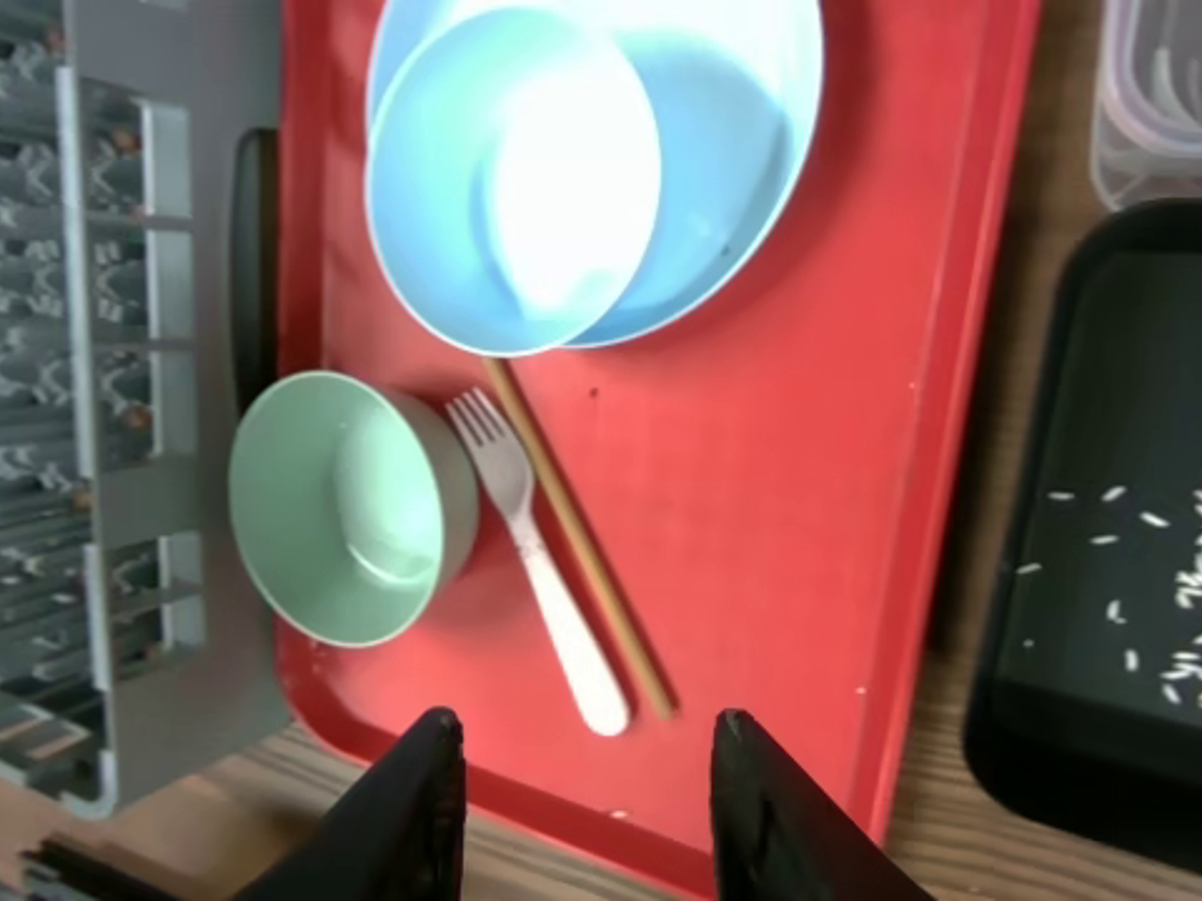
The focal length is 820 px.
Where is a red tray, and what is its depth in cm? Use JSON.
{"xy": [752, 434], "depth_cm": 30.8}
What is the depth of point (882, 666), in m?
0.293
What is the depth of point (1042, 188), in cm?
25.6
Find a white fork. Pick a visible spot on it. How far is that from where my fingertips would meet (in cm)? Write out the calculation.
Where the fingertips would meet: pixel (584, 746), depth ≈ 9.5 cm
White fork: pixel (489, 439), depth ≈ 35.4 cm
Ahead = object depth - fingertip depth = 35.4 - 9.5 = 25.9 cm
Right of the fingertips ≈ -4.2 cm
Down from the fingertips ≈ -3.9 cm
Distance = √(ahead² + right² + down²) = √(25.9² + (-4.2)² + (-3.9)²) = 26.5 cm
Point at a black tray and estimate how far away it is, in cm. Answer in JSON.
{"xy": [1190, 329], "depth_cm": 24.5}
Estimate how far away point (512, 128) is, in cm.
32.9
